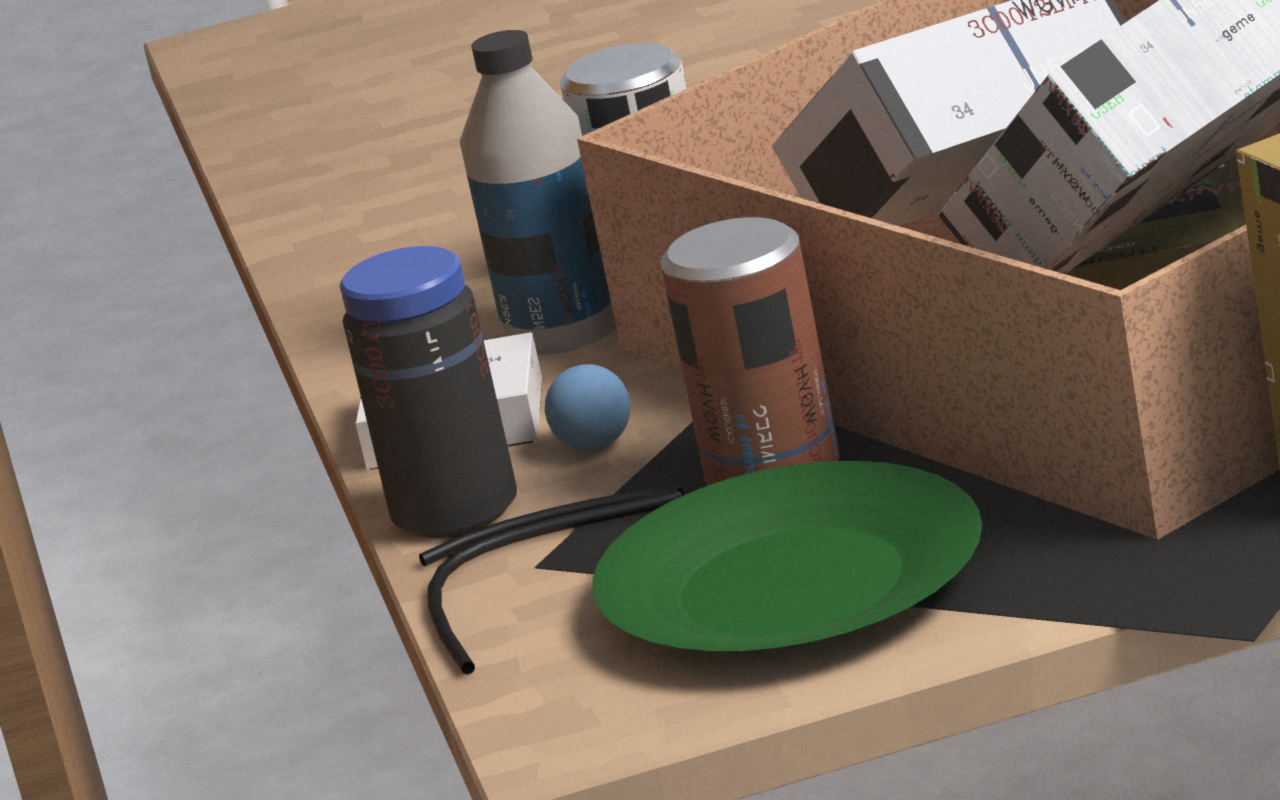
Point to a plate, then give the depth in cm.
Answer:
(786, 555), 180.0 cm

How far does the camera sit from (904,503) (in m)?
1.806

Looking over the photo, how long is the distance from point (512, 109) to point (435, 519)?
0.253 meters

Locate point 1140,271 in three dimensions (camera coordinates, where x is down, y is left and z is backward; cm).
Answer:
(-6.1, -23.9, -187.4)

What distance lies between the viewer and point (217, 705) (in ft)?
12.300

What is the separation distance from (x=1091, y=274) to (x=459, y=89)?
70.5 cm

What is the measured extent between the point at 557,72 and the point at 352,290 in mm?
647

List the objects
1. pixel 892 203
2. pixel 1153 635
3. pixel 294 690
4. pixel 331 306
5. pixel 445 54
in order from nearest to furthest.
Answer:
pixel 1153 635
pixel 892 203
pixel 331 306
pixel 445 54
pixel 294 690

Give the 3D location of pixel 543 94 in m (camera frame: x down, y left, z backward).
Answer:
(-0.158, 0.050, -2.036)

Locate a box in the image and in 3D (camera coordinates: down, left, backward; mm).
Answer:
[930,105], at (-147, -145, -1953)

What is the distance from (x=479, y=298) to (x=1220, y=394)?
537mm

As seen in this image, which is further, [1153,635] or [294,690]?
[294,690]

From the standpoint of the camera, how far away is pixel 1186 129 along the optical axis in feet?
5.710

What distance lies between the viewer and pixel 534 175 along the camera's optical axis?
6.666ft

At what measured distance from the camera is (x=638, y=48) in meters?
2.115

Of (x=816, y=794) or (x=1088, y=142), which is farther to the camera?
(x=816, y=794)

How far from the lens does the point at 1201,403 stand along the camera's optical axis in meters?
1.751

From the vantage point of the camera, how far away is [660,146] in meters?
2.040

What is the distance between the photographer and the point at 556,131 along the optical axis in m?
2.032
